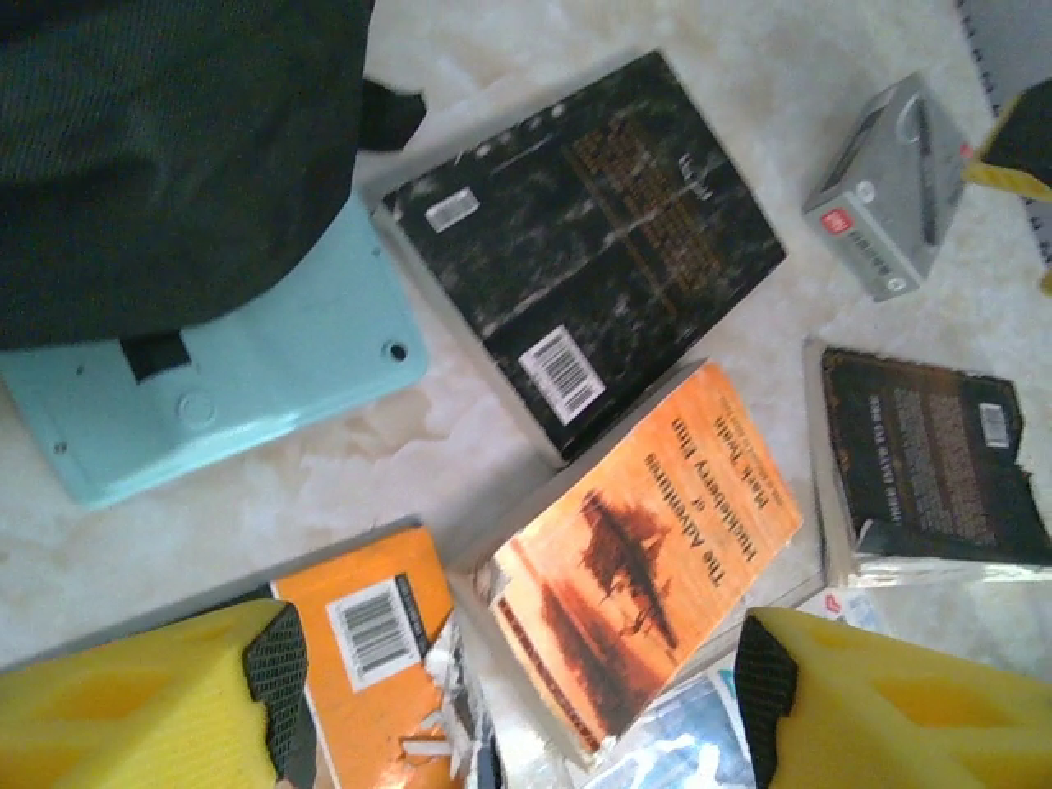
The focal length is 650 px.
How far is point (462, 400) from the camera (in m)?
0.297
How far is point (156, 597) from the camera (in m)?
0.232
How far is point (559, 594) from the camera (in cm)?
27.2
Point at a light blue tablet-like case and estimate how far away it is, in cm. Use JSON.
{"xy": [319, 346], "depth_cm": 25.5}
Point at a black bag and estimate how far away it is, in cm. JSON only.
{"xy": [181, 138], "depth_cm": 15.9}
